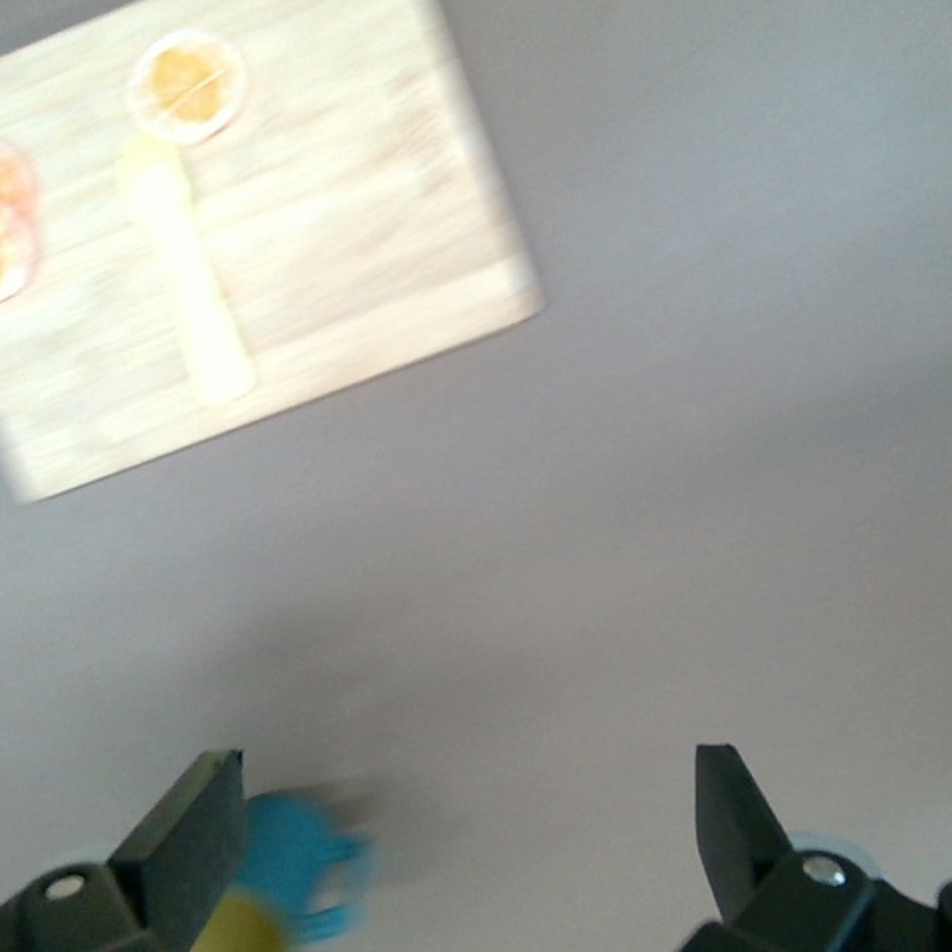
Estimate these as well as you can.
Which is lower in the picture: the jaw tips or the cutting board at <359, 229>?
the jaw tips
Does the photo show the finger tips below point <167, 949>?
no
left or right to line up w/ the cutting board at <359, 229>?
left
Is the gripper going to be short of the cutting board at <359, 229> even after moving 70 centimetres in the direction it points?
no
